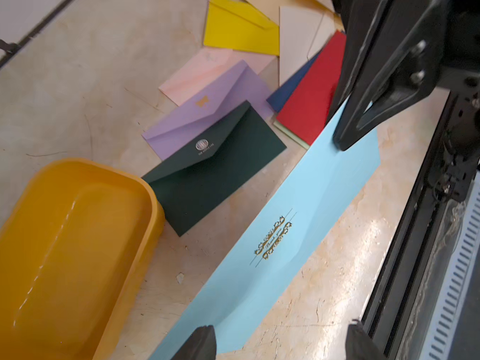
### Suppose the light blue envelope at column 259, row 267 and the lilac envelope at column 238, row 86 traded spots. Would the light blue envelope at column 259, row 267 then be farther from the camera than the lilac envelope at column 238, row 86?
Yes

### For a time-of-flight sensor at the lens, would the lilac envelope at column 238, row 86 or the light blue envelope at column 259, row 267 return its echo earlier? Answer the lilac envelope at column 238, row 86 or the light blue envelope at column 259, row 267.
The light blue envelope

